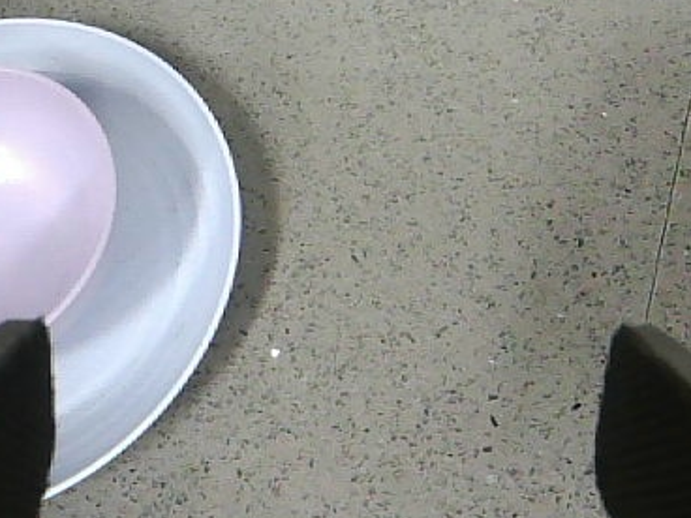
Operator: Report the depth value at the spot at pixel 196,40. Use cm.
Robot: 45.8 cm
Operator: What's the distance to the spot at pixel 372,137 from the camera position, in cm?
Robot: 43.0 cm
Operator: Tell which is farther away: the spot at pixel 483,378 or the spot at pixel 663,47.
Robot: The spot at pixel 663,47
